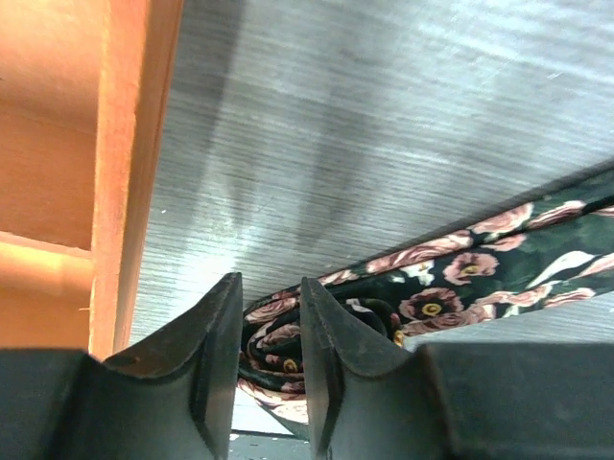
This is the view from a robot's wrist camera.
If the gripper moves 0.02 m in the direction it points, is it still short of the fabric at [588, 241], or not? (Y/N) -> N
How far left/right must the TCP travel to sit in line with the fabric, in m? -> 0.112 m to the right
